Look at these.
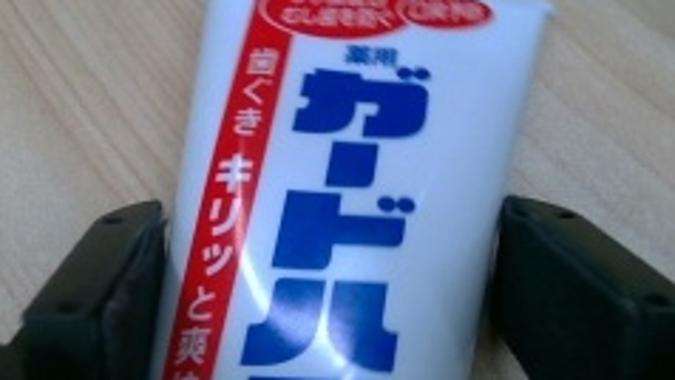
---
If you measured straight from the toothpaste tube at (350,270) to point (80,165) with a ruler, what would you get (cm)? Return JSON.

{"value_cm": 5.8}

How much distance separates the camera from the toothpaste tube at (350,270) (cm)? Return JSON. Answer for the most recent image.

{"value_cm": 8.1}

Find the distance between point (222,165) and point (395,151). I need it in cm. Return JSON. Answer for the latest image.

{"value_cm": 2.4}

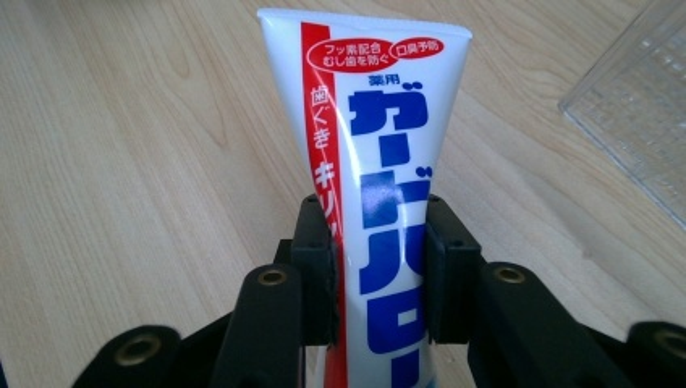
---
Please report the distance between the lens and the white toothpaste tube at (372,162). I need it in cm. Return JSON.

{"value_cm": 7.9}

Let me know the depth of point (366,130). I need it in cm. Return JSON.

{"value_cm": 7.9}

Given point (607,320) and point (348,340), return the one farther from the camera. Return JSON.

{"value": "point (607,320)"}

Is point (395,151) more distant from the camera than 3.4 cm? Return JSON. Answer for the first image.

{"value": true}

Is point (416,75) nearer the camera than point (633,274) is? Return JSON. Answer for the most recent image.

{"value": true}

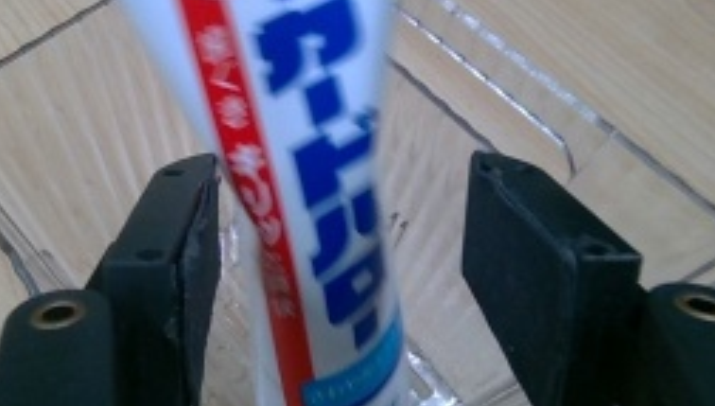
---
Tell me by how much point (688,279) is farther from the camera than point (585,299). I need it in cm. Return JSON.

{"value_cm": 16.0}

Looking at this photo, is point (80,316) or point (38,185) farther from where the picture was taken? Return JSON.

{"value": "point (38,185)"}

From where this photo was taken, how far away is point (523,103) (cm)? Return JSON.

{"value_cm": 26.5}

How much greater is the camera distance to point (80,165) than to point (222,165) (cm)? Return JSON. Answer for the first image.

{"value_cm": 2.5}

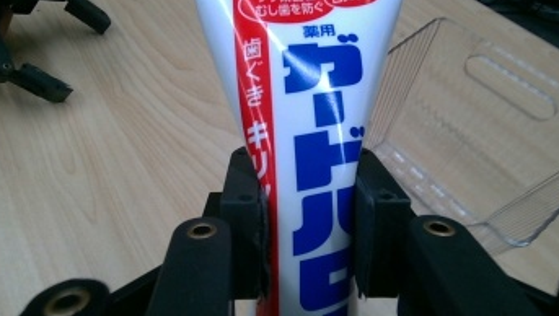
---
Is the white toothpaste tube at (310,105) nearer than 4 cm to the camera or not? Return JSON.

{"value": false}

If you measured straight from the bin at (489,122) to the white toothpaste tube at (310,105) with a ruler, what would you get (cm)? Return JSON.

{"value_cm": 19.4}

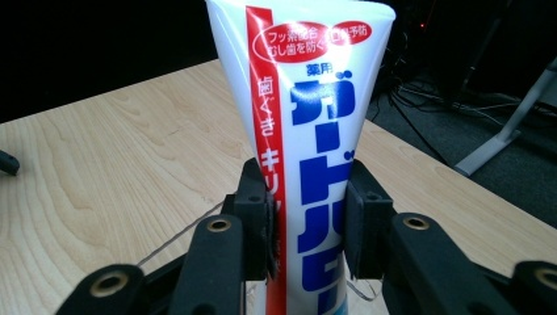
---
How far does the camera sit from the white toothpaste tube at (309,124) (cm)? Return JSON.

{"value_cm": 7.7}

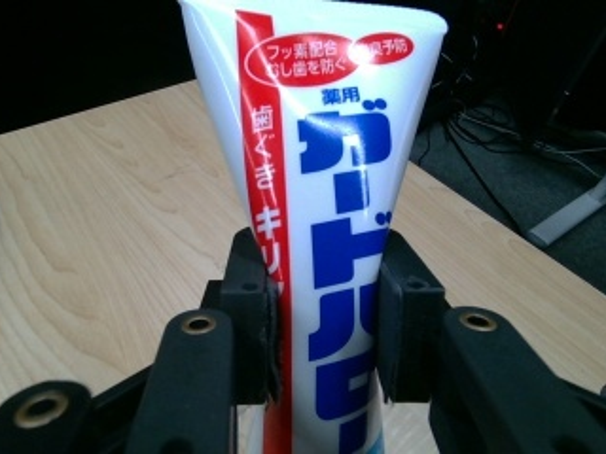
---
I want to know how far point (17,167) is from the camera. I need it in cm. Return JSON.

{"value_cm": 38.9}

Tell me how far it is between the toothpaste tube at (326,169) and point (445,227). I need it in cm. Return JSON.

{"value_cm": 34.1}

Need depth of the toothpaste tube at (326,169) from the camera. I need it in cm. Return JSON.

{"value_cm": 7.8}

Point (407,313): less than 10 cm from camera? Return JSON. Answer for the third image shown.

{"value": false}

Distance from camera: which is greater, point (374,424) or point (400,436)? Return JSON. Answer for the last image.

{"value": "point (400,436)"}

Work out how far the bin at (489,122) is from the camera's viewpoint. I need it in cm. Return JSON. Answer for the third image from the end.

{"value_cm": 22.6}

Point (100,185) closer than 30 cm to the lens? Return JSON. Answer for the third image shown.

{"value": true}

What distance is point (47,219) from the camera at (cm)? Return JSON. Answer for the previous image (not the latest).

{"value_cm": 27.4}

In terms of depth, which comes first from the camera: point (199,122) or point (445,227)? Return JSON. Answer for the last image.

{"value": "point (445,227)"}

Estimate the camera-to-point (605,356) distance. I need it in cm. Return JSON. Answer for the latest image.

{"value_cm": 31.6}

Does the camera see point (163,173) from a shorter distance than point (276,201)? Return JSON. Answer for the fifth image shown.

{"value": false}

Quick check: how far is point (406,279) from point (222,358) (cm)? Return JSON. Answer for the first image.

{"value_cm": 2.6}

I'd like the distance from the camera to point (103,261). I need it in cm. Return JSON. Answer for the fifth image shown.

{"value_cm": 24.4}

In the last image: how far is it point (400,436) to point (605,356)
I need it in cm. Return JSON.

{"value_cm": 17.8}

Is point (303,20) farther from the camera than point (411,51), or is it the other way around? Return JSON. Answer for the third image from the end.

{"value": "point (411,51)"}

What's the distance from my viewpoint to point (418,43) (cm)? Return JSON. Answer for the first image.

{"value_cm": 8.9}

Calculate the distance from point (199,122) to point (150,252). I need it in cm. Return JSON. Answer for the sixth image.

{"value_cm": 19.9}

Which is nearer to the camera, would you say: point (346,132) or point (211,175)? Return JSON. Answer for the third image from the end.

{"value": "point (346,132)"}

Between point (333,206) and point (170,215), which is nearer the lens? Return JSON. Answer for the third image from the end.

{"value": "point (333,206)"}

